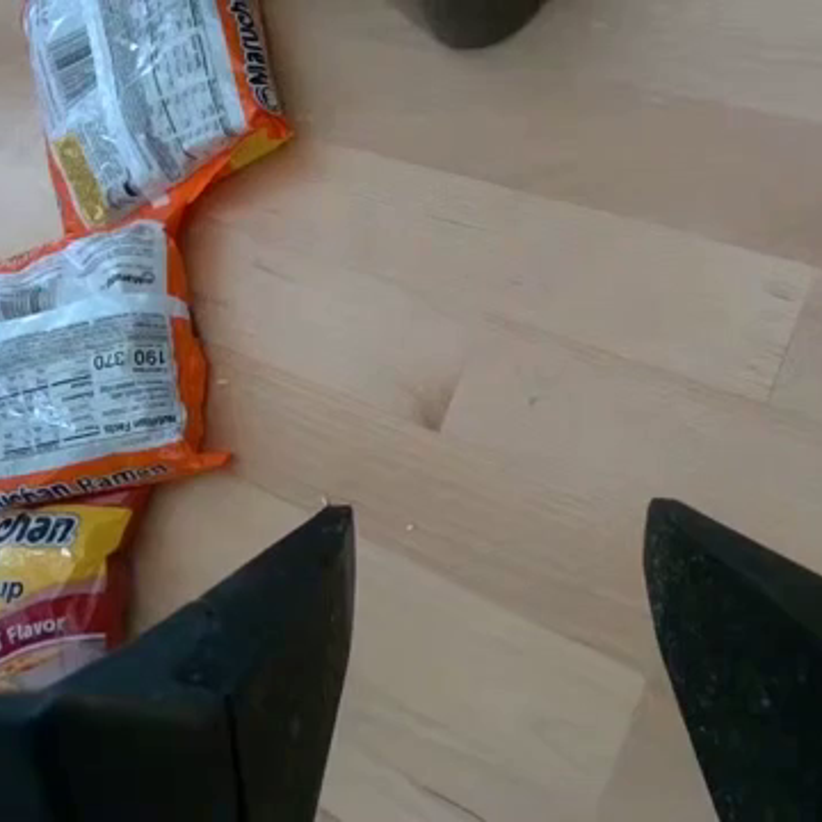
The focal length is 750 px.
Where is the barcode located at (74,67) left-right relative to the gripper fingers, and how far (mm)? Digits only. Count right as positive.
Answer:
-164
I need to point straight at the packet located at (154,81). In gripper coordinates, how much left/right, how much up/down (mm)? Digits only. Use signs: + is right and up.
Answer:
[-125, 74]
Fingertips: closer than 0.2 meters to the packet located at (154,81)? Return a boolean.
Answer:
false
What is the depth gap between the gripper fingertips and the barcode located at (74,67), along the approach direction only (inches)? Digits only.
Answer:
9.8
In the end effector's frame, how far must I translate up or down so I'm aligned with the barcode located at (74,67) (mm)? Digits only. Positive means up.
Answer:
80
